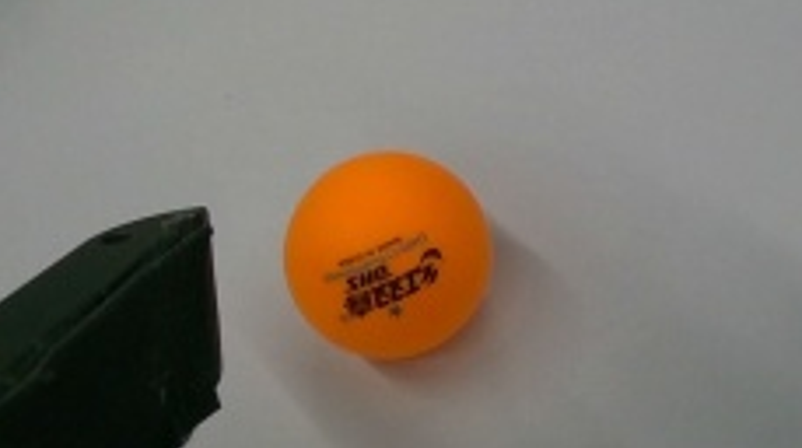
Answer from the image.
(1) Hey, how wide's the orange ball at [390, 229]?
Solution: about 3.7 cm
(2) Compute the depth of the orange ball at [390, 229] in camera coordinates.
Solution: about 13.2 cm
